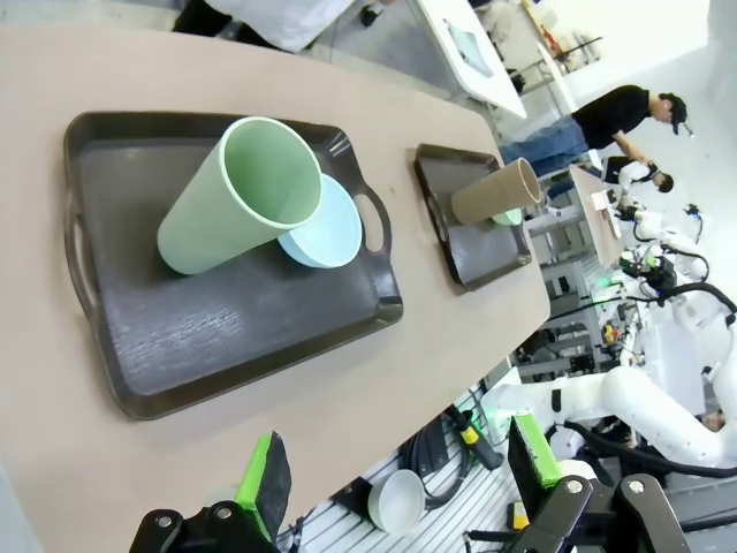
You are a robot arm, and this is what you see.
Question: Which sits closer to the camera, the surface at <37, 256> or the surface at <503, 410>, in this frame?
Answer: surface at <37, 256>

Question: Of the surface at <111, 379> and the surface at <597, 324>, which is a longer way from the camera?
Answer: surface at <597, 324>

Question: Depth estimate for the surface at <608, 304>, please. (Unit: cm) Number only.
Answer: 258.7

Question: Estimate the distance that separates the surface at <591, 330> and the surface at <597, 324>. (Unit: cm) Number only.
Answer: 5.8

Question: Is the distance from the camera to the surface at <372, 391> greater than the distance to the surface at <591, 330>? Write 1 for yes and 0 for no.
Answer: 0

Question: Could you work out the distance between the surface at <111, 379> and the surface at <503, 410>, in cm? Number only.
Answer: 96.3

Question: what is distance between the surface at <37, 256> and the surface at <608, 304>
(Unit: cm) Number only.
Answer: 300.1

